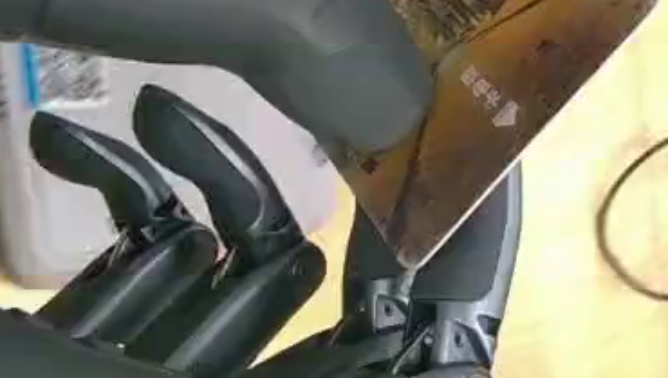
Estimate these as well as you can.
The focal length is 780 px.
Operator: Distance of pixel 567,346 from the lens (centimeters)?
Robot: Approx. 44.2 cm
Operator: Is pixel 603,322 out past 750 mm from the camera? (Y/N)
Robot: N
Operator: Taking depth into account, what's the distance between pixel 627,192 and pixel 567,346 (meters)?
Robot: Approx. 0.115 m
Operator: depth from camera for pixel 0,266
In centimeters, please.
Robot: Approx. 25.6 cm
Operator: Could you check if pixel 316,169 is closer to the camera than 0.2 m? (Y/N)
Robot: N
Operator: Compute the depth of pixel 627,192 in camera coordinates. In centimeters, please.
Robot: Approx. 48.9 cm
